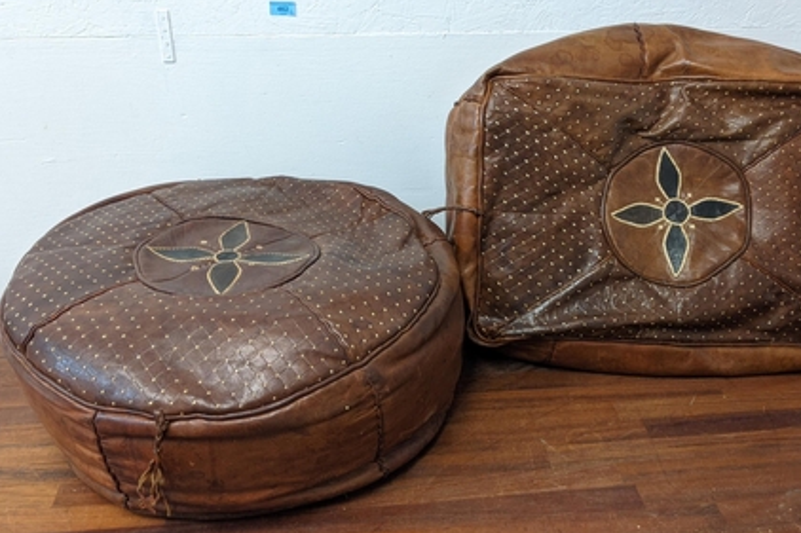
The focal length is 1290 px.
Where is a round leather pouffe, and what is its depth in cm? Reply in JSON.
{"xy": [238, 344], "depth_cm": 141.8}
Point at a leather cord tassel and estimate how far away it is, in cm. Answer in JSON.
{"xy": [154, 473], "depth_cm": 139.9}
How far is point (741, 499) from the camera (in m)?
1.497
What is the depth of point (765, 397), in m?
1.661
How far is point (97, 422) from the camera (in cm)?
138.8
